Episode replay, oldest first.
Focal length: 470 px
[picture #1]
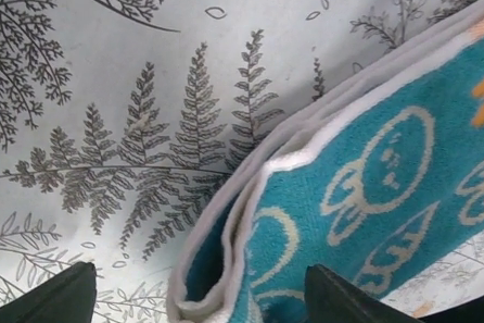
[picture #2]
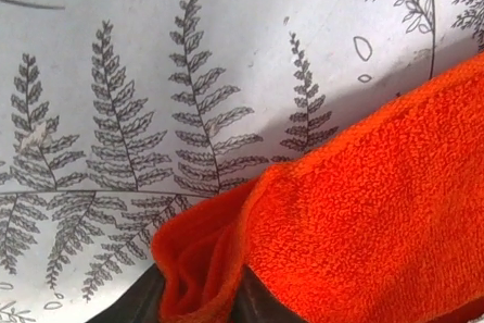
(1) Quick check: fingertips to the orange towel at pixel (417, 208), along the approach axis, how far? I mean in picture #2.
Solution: Looks like 0.8 in.
